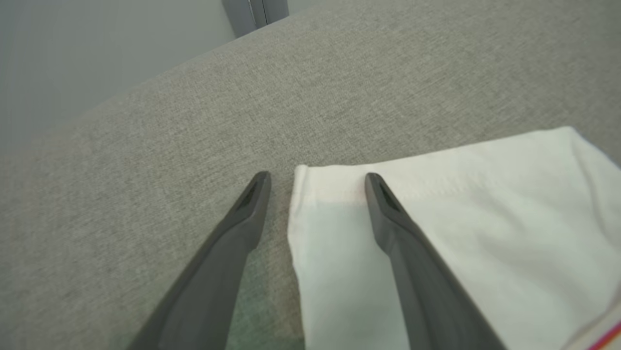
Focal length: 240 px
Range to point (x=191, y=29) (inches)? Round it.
15 inches
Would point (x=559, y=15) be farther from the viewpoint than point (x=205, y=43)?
No
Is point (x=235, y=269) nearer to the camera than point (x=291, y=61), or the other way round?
Point (x=235, y=269)
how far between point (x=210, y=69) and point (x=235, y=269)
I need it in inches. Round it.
5 inches
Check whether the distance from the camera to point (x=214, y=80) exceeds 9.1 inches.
No
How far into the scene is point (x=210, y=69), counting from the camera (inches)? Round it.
6 inches
